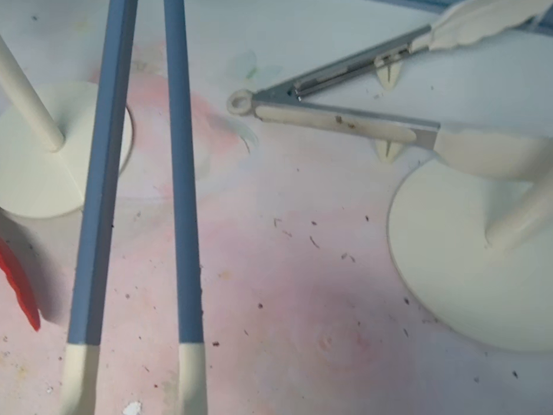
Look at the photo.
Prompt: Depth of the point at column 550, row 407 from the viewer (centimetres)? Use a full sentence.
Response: The range from the camera to the point at column 550, row 407 is 26.3cm.

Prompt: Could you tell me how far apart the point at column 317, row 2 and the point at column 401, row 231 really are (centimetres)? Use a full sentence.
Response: The distance from the point at column 317, row 2 to the point at column 401, row 231 is 24.4cm.

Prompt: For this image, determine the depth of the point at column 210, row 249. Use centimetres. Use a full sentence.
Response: Along the camera's viewing axis, the point at column 210, row 249 is 29.5cm out.

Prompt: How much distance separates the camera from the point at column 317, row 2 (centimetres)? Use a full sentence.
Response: The distance between the lens and the point at column 317, row 2 is 43.5cm.

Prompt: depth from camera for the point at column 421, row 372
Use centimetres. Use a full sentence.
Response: The camera sees the point at column 421, row 372 at a depth of 26.5cm.

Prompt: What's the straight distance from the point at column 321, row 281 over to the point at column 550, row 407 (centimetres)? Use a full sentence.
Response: The distance from the point at column 321, row 281 to the point at column 550, row 407 is 14.3cm.

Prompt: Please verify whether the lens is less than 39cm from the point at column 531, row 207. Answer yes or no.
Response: yes

